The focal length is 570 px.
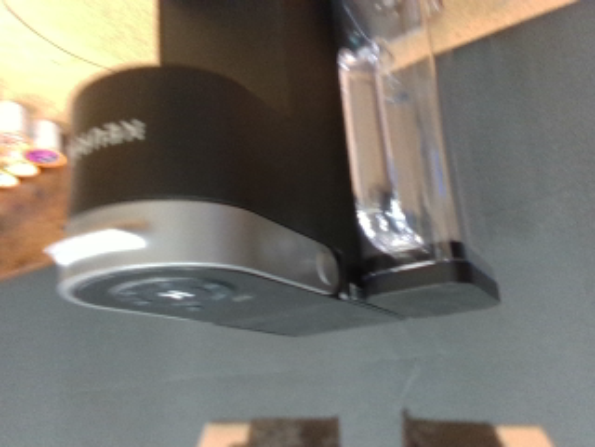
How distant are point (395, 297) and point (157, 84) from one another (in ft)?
0.686

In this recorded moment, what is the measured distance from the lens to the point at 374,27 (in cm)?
49.3

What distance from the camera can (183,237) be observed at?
0.279 m

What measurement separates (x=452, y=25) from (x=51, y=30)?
0.408 meters

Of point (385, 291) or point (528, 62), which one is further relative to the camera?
point (528, 62)

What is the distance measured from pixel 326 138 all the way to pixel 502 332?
0.901ft

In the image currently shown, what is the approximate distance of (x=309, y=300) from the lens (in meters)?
0.382

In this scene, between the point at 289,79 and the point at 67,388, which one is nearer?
the point at 289,79

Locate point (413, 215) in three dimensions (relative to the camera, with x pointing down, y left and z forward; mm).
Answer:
(-5, -69, 366)

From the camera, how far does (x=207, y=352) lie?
2.355 ft

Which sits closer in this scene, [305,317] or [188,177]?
[188,177]

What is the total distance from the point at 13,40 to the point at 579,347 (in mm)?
616

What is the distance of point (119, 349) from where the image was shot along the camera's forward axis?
808 millimetres

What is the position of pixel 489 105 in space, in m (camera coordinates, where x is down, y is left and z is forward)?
(-0.124, -0.194, 0.606)

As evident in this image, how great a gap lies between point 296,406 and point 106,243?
423 millimetres

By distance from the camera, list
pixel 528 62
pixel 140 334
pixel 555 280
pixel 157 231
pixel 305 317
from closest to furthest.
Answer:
1. pixel 157 231
2. pixel 305 317
3. pixel 555 280
4. pixel 528 62
5. pixel 140 334

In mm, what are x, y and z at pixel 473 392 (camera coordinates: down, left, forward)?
(162, -158, 546)

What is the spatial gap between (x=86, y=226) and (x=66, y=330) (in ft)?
2.174

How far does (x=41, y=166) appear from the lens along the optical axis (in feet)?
2.464

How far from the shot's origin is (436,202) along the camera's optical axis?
0.382m

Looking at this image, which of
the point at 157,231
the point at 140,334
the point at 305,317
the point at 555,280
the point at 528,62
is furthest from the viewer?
the point at 140,334

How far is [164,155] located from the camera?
0.950 feet

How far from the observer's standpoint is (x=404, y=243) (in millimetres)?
376
